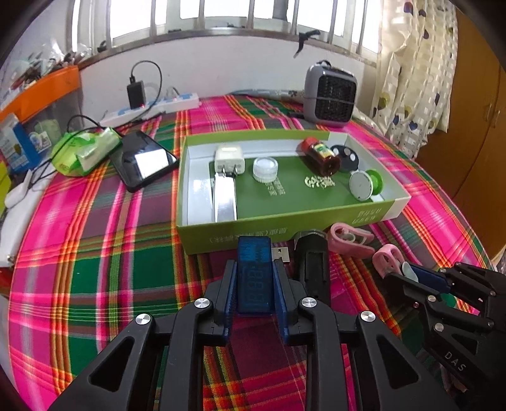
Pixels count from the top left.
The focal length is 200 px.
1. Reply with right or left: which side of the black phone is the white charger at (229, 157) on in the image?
right
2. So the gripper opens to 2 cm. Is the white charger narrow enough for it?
no
